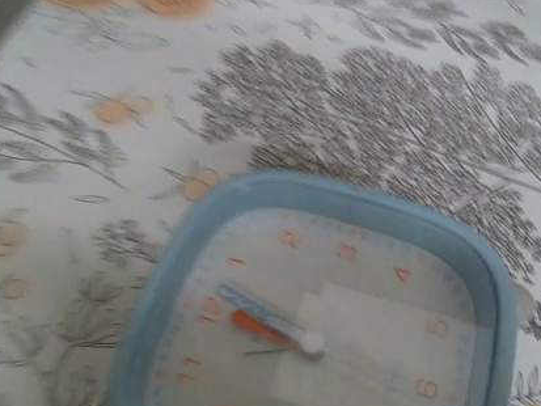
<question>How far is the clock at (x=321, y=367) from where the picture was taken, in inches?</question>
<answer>5.0in</answer>
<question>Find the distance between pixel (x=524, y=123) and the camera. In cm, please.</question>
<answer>21.3cm</answer>
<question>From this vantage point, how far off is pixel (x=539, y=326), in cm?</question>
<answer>17.3cm</answer>
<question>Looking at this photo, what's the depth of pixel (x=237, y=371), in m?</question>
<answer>0.125m</answer>
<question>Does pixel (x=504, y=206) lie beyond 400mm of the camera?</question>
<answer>no</answer>
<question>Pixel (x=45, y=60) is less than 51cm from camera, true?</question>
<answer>yes</answer>
